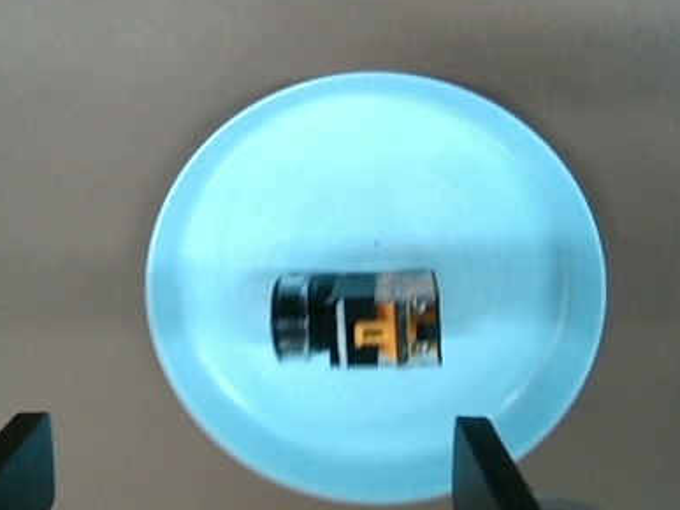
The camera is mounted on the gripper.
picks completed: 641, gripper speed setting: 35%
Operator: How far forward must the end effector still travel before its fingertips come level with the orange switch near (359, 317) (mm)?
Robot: 98 mm
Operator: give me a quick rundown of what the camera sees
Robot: A round light blue plate sits on a plain brownish-grey surface, with one small part on it that's mostly black with an orange section. Two dark gripper fingers show at the bottom edge, one at the left and one right of centre. The image is a bit blurry.
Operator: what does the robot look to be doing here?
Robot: Probably lining up to pick up the part
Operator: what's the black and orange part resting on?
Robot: It's resting on a light blue plate.
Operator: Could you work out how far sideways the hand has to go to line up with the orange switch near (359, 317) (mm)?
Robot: right: 35 mm
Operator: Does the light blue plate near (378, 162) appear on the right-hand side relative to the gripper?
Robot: yes
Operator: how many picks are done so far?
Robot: 641 picks
